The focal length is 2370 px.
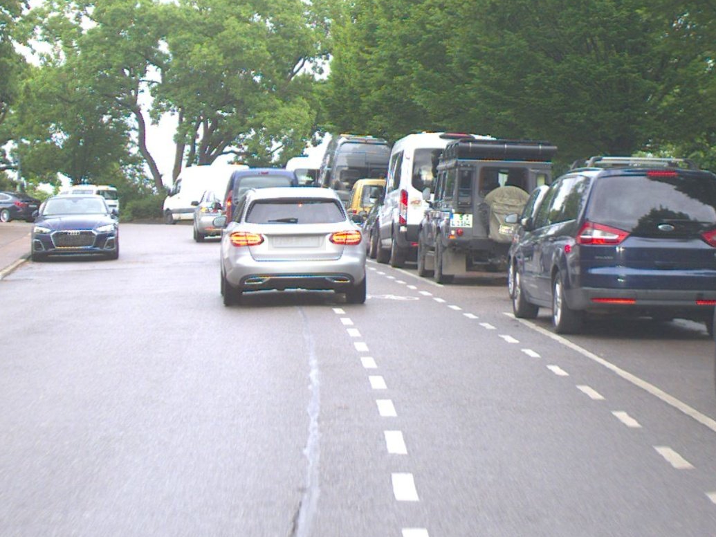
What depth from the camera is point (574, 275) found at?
24185 mm

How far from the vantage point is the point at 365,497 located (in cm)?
1141

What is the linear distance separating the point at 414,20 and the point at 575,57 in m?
10.2

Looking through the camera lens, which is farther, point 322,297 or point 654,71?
point 654,71

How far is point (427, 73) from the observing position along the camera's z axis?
154 feet

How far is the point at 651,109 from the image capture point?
37.0m

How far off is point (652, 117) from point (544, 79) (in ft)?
5.88

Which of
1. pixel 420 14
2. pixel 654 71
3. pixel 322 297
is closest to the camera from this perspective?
pixel 322 297

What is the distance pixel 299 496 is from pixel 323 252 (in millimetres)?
16885

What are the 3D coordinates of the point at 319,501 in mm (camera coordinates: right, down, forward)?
(-184, 1095, 11262)

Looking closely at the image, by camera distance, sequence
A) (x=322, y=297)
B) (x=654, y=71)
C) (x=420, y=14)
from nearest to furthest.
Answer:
(x=322, y=297) < (x=654, y=71) < (x=420, y=14)

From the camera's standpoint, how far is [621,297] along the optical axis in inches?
908

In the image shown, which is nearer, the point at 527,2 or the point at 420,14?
the point at 527,2

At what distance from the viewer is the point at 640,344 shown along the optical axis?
880 inches

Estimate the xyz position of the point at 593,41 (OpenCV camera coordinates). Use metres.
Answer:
(3.65, -3.50, 36.72)

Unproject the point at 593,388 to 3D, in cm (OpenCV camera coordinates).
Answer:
(173, 87, 1740)

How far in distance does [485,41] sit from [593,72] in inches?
83.7

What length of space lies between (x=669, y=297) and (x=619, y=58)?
60.2ft

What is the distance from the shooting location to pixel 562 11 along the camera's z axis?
36.8 m

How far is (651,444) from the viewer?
13801mm

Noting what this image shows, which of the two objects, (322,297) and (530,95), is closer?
(322,297)

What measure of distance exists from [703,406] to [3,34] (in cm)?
6172

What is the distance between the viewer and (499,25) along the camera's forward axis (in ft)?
124
